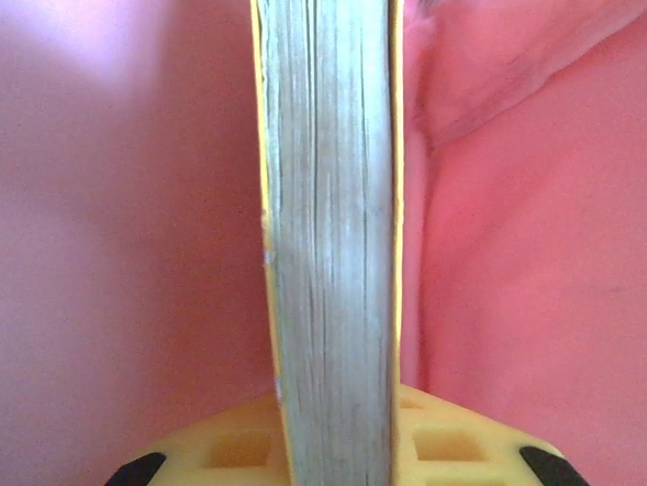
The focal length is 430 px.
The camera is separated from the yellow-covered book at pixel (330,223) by 5 centimeters.
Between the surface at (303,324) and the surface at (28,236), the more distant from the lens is the surface at (28,236).
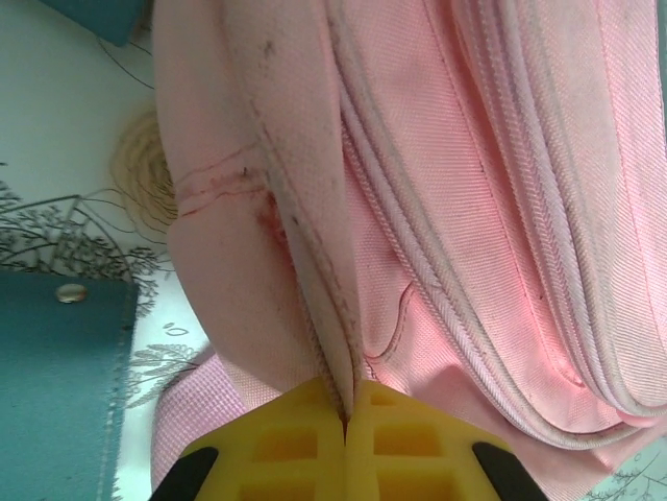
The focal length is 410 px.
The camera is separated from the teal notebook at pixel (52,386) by 10 centimeters.
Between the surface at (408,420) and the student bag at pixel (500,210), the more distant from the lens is the student bag at pixel (500,210).
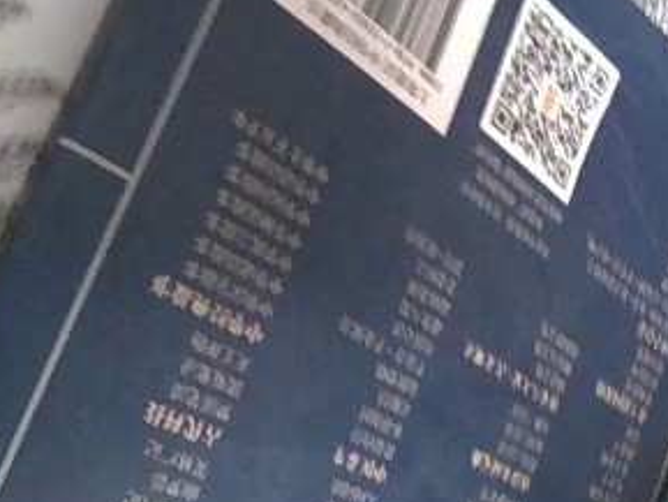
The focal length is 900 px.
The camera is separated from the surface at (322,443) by 12 centimeters.
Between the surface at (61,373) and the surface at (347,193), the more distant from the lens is the surface at (347,193).
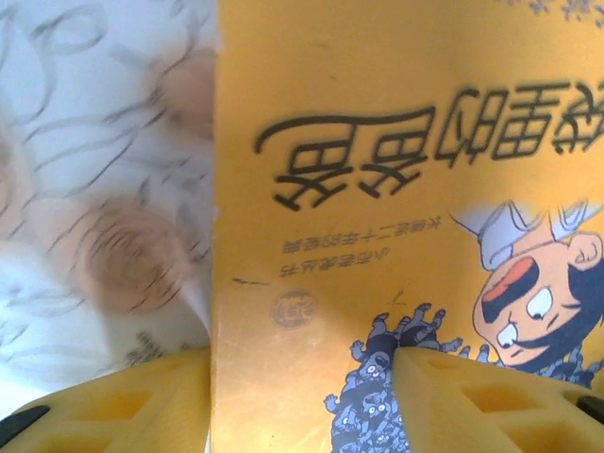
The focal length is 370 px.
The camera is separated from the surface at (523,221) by 8 centimeters.
